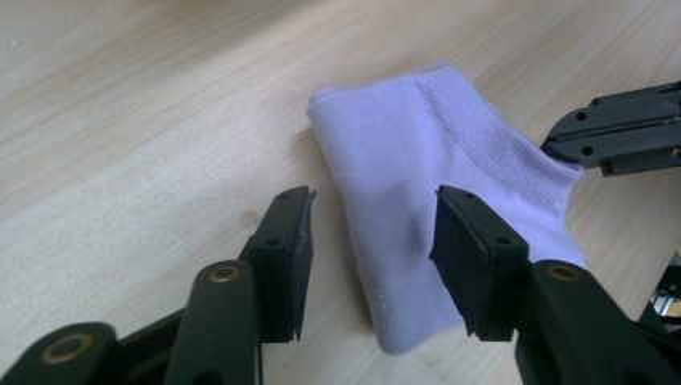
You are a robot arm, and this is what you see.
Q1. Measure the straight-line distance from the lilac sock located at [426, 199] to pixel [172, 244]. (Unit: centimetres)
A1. 7.8 centimetres.

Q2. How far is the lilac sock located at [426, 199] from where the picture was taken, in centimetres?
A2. 9.8 centimetres.

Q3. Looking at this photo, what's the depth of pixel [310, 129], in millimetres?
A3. 130 millimetres.

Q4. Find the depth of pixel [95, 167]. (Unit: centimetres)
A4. 10.4 centimetres.

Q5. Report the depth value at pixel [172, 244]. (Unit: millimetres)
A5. 107 millimetres.

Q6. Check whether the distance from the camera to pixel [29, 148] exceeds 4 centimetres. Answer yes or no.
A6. Yes.

